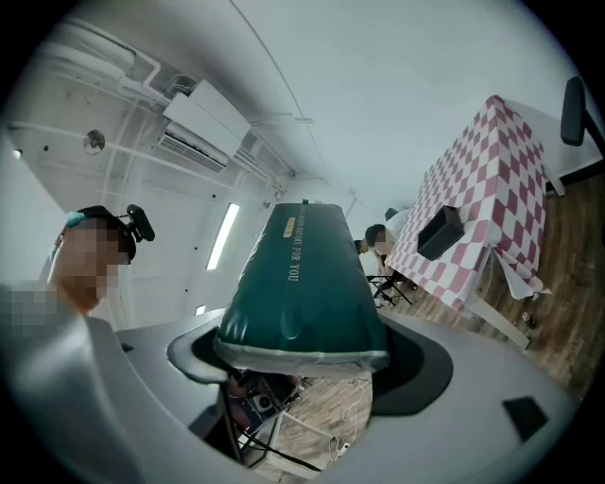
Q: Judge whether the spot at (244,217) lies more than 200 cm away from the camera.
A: yep
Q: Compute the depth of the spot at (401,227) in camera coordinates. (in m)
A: Close to 1.32 m.
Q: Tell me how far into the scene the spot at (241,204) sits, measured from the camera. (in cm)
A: That's 270 cm.
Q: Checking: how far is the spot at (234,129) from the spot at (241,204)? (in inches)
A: Straight line: 60 in.
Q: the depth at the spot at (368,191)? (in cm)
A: 236 cm.
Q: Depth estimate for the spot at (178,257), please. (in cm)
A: About 211 cm.
